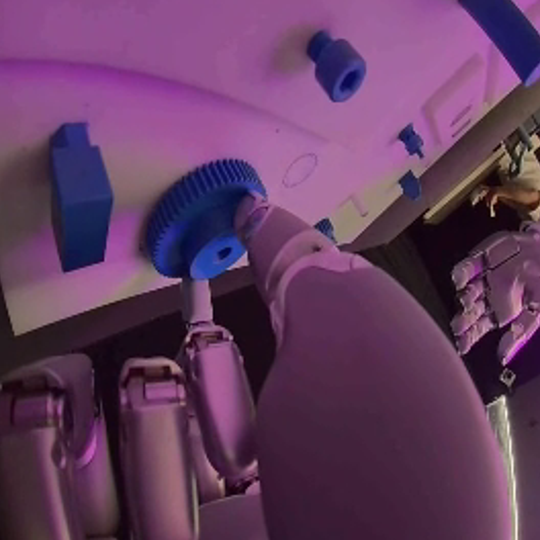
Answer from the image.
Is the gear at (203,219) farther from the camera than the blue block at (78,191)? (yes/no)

yes

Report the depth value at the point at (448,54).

It's roughly 13.0 cm from the lens.

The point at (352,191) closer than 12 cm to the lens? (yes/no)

no

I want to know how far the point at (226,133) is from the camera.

Its depth is about 10.3 cm.

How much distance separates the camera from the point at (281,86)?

About 8.3 cm from the camera.

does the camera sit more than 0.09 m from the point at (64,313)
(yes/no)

yes

